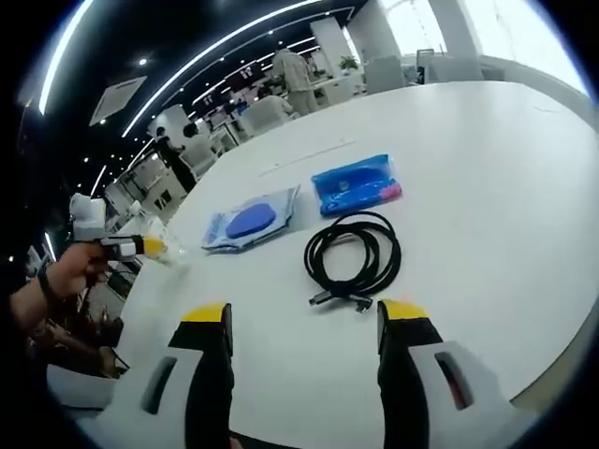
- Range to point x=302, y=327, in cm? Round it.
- 19 cm
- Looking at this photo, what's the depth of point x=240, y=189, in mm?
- 542 mm
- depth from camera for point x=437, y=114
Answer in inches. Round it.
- 17 in
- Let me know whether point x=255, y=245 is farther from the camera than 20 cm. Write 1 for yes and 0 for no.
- 1
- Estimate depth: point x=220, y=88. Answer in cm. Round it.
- 280 cm
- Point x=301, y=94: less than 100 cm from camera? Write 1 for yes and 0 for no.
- 0
